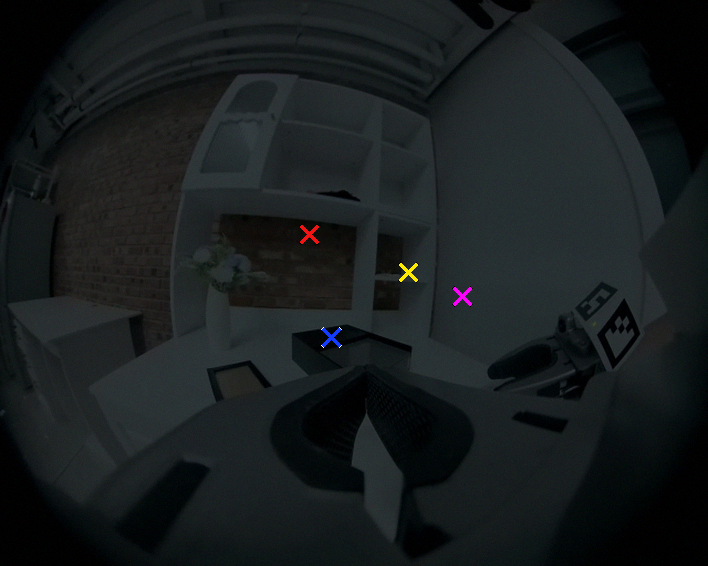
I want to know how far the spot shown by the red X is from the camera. From the lens, the spot shown by the red X is about 0.790 metres away.
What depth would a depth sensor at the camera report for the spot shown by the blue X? The spot shown by the blue X lies at roughly 0.435 metres from the camera.
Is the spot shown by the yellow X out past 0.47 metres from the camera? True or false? true
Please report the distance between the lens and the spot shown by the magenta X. In camera coordinates, the spot shown by the magenta X has a depth of 0.845 metres.
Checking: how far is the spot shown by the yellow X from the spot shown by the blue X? The Euclidean distance from the spot shown by the yellow X to the spot shown by the blue X measures 0.542 metres.
